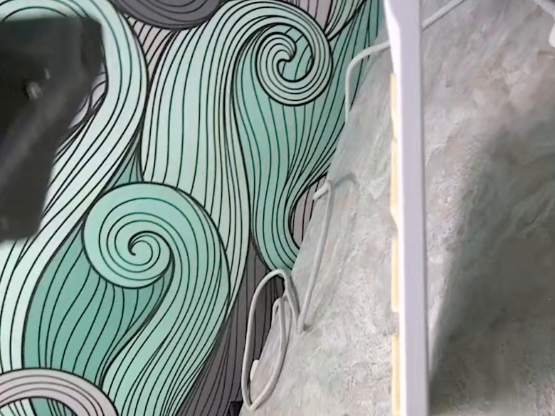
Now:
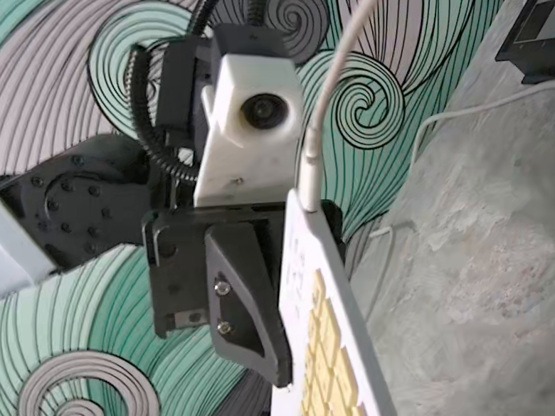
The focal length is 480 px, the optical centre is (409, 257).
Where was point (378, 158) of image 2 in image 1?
[311, 114]
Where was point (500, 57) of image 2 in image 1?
out of view
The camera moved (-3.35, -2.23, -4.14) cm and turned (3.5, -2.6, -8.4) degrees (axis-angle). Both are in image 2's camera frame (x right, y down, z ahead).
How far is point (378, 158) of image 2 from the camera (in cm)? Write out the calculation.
Same point in image 1: (311, 114)
Lens distortion: small, but non-square pixels can throw off triangulation
Depth ≈ 73.2 cm
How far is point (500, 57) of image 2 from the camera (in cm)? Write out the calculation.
Same point in image 1: out of view, so can't triangulate
Depth ≈ 49.2 cm
